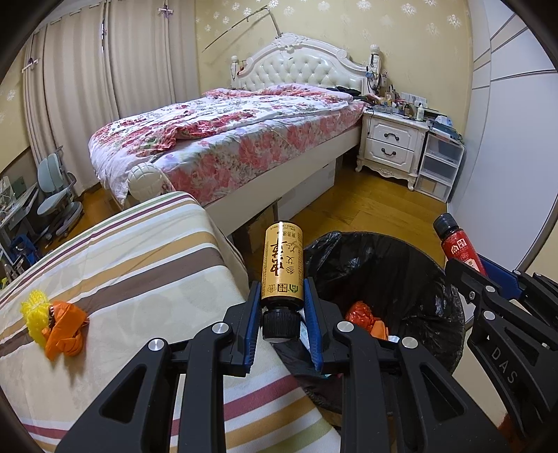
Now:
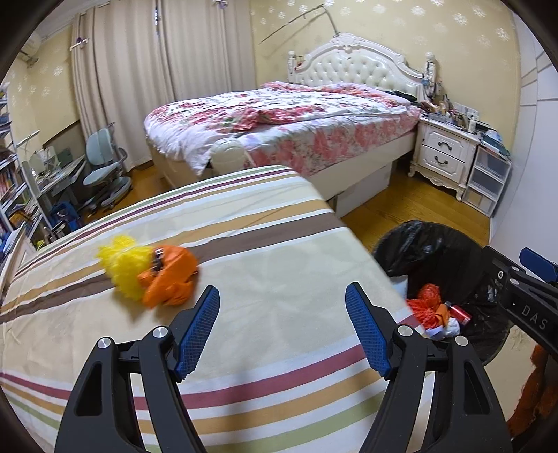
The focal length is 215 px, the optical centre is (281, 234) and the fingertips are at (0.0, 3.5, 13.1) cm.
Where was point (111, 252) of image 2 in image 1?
[27, 308]
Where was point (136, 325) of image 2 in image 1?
[55, 371]
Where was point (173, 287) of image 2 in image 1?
[61, 343]
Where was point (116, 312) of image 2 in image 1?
[44, 360]
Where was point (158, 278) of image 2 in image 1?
[51, 335]
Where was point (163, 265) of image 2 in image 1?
[55, 321]
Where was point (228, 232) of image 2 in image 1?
[112, 280]
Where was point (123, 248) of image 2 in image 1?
[33, 305]
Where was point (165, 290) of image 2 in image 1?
[56, 346]
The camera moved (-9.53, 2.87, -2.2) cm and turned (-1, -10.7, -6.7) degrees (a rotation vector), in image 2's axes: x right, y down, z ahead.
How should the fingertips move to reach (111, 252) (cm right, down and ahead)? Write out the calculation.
Same point in image 1: (27, 308)
Lens distortion: too large to triangulate
Estimated depth: about 15.7 cm
Right of the camera: about -16.3 cm
Down from the camera: about 1.7 cm
From the fingertips = (right, down, depth) - fingertips = (-16.3, 1.7, 15.7) - (0.0, 3.5, 13.1) = (-16.3, -1.8, 2.6) cm
Between the fingers? no
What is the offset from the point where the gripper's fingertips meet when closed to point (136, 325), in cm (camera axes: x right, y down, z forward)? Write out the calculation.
Same point in image 1: (55, 371)
Lens distortion: too large to triangulate
Estimated depth: about 14.7 cm
Right of the camera: about -13.0 cm
Down from the camera: about 8.2 cm
From the fingertips = (right, down, depth) - fingertips = (-13.0, 8.2, 14.7) - (0.0, 3.5, 13.1) = (-13.0, 4.7, 1.6) cm
Between the fingers? no
